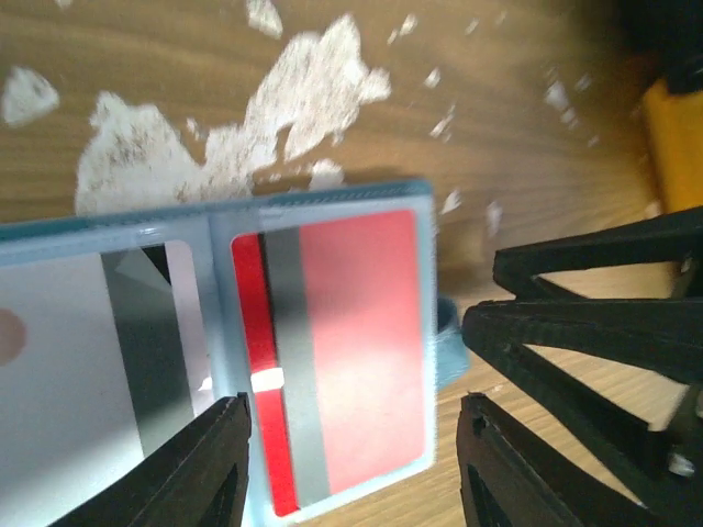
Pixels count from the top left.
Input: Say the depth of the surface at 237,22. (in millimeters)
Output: Roughly 106 millimeters
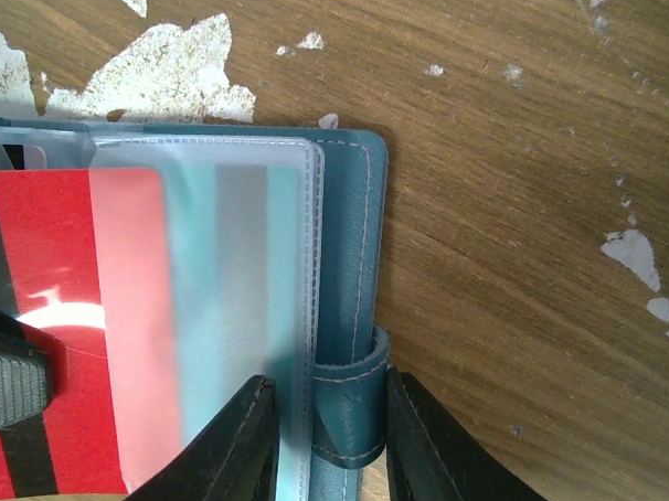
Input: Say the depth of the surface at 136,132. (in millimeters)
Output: Roughly 97 millimeters
